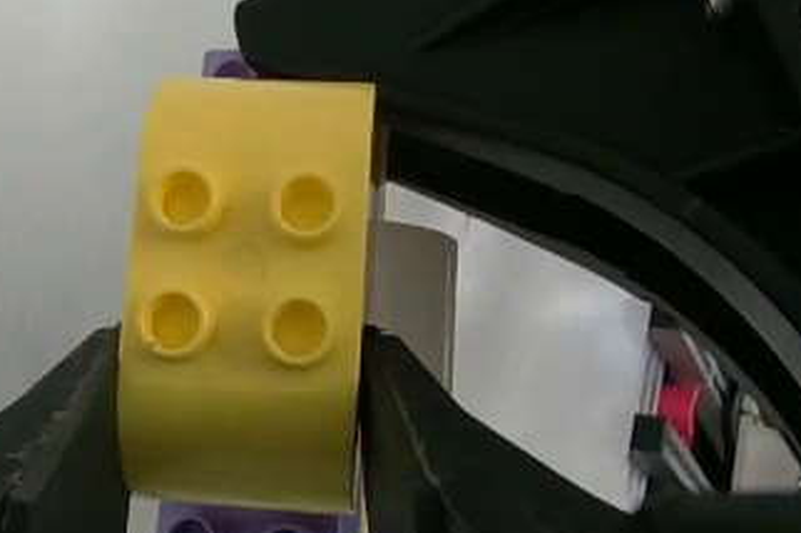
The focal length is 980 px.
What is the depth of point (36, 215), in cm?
27.2
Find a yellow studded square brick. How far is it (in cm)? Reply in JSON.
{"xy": [250, 220], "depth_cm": 12.9}
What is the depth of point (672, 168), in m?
0.130
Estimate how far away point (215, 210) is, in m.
0.127
